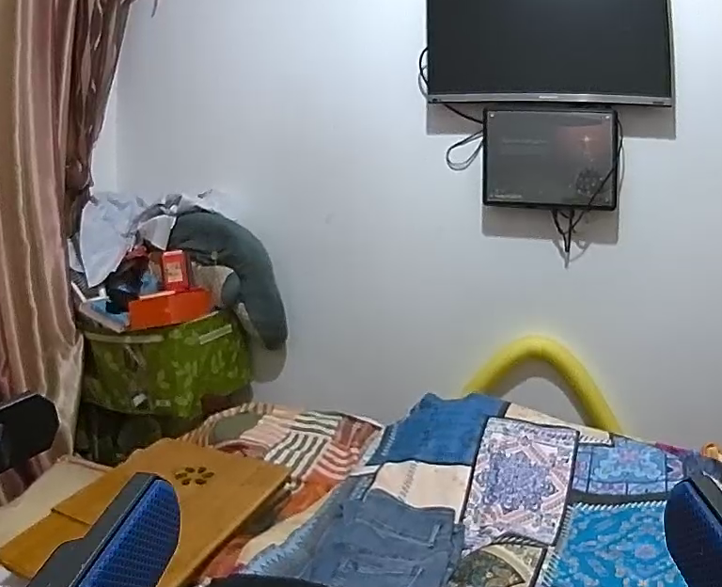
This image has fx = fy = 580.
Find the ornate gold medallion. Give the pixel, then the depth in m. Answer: not found
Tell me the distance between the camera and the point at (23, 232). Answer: about 1.64 metres
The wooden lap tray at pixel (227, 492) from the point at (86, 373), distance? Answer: about 1.08 metres
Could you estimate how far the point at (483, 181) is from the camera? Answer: about 1.63 metres
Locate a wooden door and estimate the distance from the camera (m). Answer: can't see any wooden door
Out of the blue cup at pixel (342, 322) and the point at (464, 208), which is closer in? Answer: no blue cup in view
